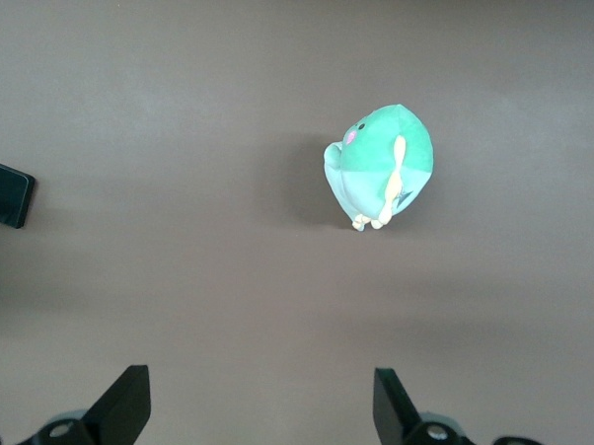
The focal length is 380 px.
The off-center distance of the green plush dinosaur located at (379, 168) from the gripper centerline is 4.2 inches to the right.
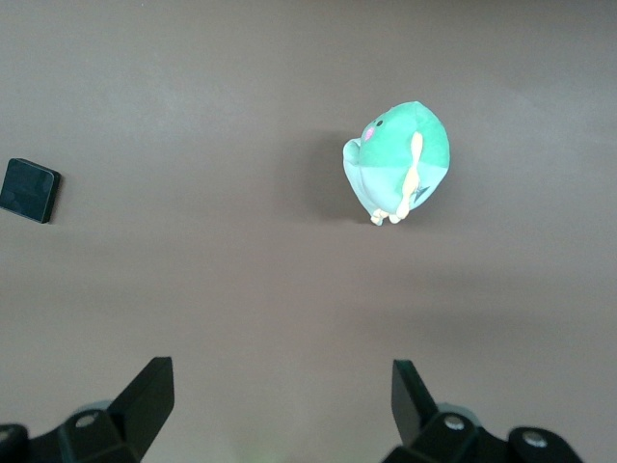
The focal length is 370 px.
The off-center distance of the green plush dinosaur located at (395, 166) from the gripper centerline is 4.2 inches to the right.
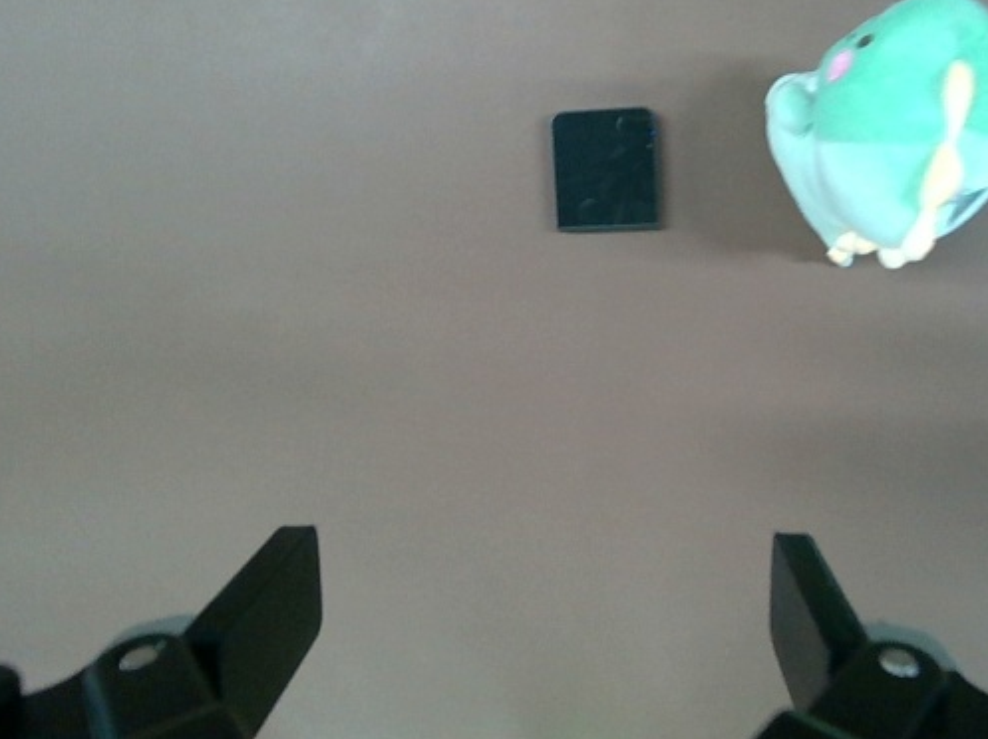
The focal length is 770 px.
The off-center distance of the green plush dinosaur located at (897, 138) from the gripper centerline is 6.0 inches to the right.
